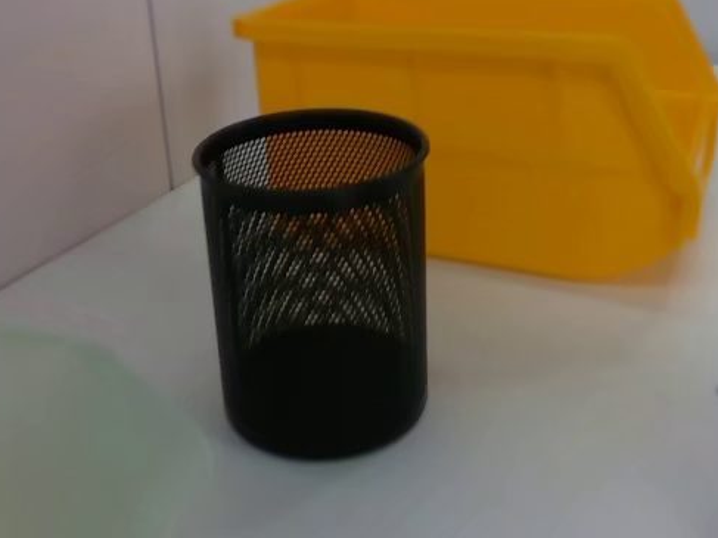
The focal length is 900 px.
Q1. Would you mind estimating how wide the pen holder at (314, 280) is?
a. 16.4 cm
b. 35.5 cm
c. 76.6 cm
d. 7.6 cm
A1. d

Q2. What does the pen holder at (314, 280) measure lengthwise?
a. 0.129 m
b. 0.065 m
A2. a

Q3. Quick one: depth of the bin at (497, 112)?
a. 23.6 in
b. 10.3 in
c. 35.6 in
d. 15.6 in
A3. d

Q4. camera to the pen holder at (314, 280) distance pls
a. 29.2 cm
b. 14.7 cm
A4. a

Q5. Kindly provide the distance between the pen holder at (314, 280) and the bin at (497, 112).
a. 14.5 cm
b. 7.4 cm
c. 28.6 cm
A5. a

